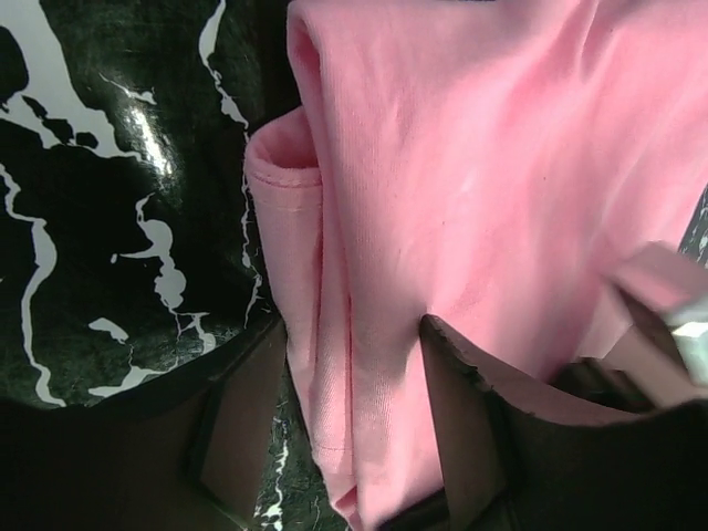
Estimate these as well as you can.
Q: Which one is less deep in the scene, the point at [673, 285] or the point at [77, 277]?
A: The point at [77, 277].
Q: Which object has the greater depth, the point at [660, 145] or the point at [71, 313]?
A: The point at [660, 145].
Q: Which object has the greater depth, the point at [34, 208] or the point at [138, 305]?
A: The point at [138, 305].
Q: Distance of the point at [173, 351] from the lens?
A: 133 millimeters.
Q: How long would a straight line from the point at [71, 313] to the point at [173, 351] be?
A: 32 millimeters.
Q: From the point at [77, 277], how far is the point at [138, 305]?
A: 18 millimeters.
